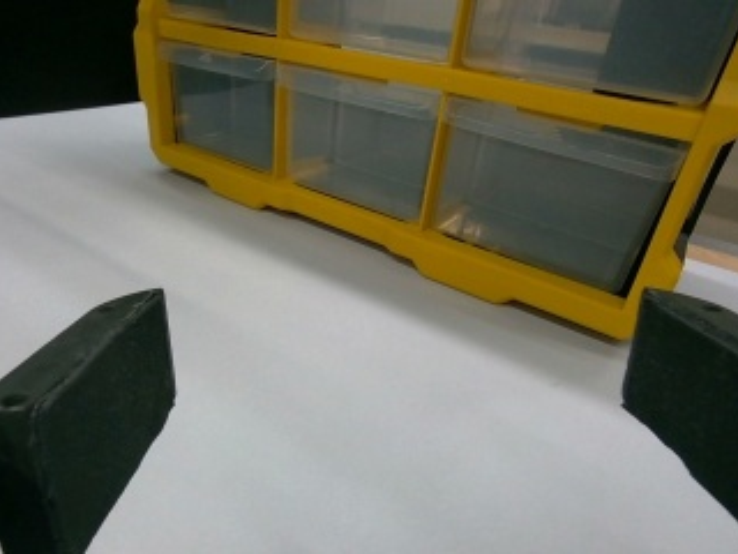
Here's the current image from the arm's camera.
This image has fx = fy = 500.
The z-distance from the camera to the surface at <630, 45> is 22.5 centimeters.
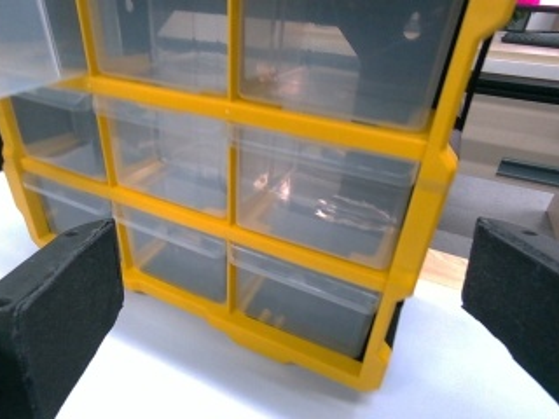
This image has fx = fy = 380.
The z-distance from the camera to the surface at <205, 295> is 35.1 centimeters.
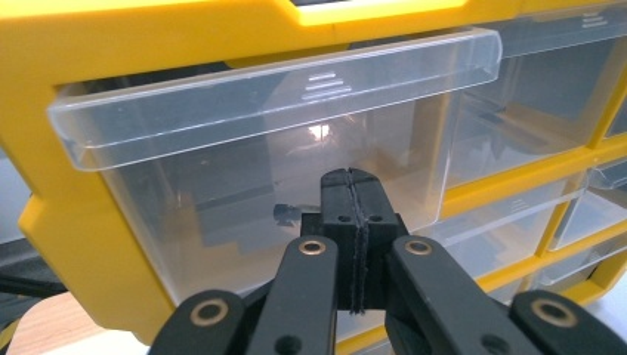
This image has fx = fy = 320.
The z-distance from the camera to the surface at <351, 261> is 8.4 centimeters.
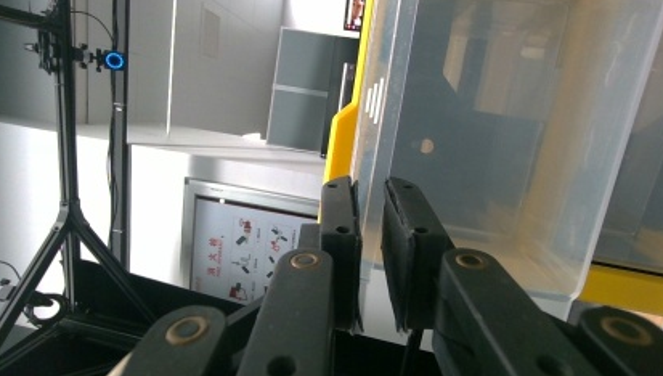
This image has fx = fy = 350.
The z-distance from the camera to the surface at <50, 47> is 109.8 centimeters.
